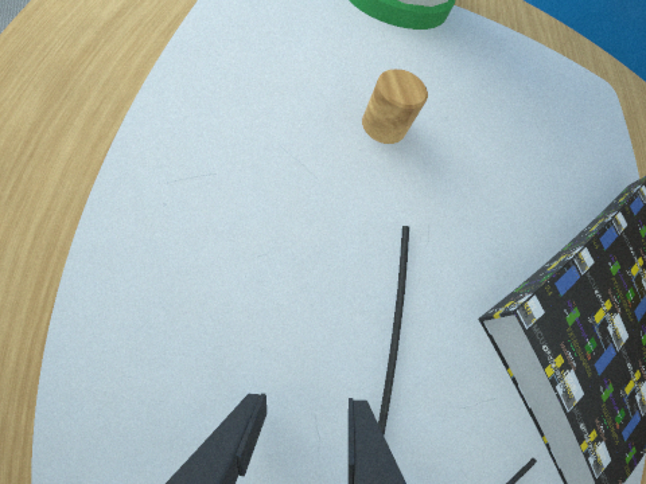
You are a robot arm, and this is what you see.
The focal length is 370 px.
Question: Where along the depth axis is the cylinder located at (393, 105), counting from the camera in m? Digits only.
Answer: 0.164

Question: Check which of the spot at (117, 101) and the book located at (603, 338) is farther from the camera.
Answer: spot at (117, 101)

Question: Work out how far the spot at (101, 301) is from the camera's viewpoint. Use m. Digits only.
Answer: 0.151

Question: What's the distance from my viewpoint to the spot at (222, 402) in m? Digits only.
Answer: 0.147

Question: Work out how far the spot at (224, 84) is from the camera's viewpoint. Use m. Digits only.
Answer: 0.195

